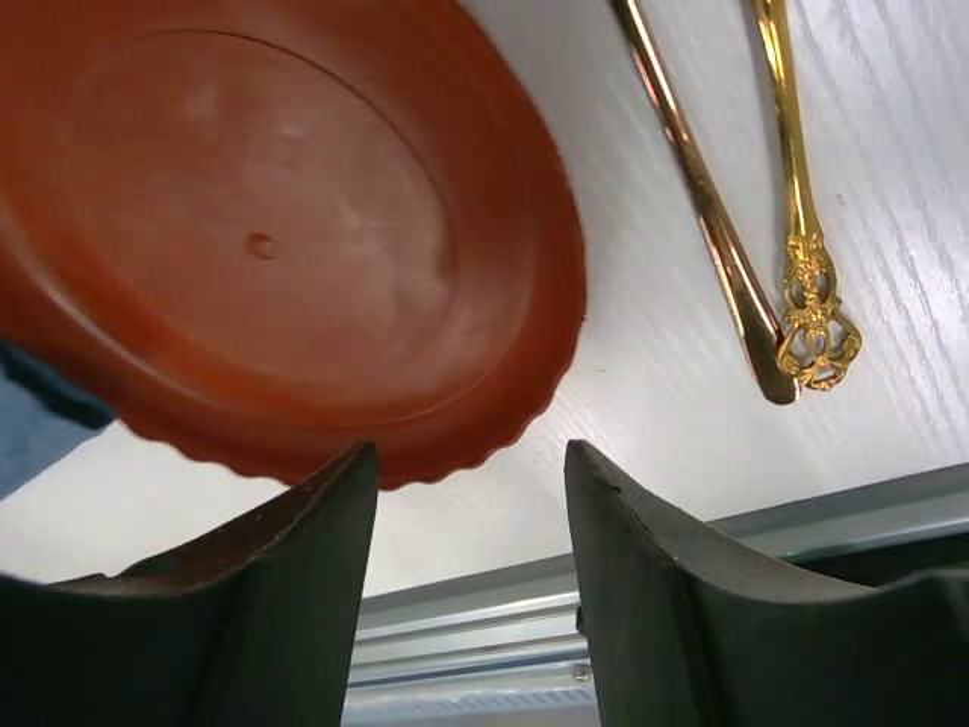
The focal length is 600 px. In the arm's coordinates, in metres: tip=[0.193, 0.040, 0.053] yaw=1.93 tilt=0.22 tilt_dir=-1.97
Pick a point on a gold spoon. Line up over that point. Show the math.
Gold spoon: pixel (819, 364)
Where the gripper would land: (491, 356)
Error right in the picture ≈ 0.090 m
Error up in the picture ≈ 0.010 m
Picture right, in the arm's axes = (cos(yaw), sin(yaw)) = (cos(1.93), sin(1.93)) = (-0.352, 0.936)
Picture up, in the arm's axes = (-sin(yaw), cos(yaw)) = (-0.936, -0.352)
Move = error right · picture right + error up · picture up = 0.090 · (-0.352, 0.936) + 0.010 · (-0.936, -0.352) = (-0.041, 0.081) m
New position = tip + move = (0.193, 0.040) + (-0.041, 0.081) = (0.152, 0.121) m
Length of the move = √((-0.041)² + 0.081²) = 0.091 m
Lined up before moving (within 0.02 m)? 0.091 ≥ 0.02, so no
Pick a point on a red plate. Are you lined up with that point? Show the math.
Red plate: pixel (291, 235)
Where the gripper would land: (491, 356)
Error right in the picture ≈ -0.054 m
Error up in the picture ≈ 0.036 m
Picture right, in the arm's axes = (cos(yaw), sin(yaw)) = (cos(1.93), sin(1.93)) = (-0.352, 0.936)
Picture up, in the arm's axes = (-sin(yaw), cos(yaw)) = (-0.936, -0.352)
Move = error right · picture right + error up · picture up = -0.054 · (-0.352, 0.936) + 0.036 · (-0.936, -0.352) = (-0.015, -0.063) m
New position = tip + move = (0.193, 0.040) + (-0.015, -0.063) = (0.178, -0.023) m
Length of the move = √((-0.015)² + (-0.063)²) = 0.065 m
Lined up (within 0.02 m)? 0.065 ≥ 0.02, so no
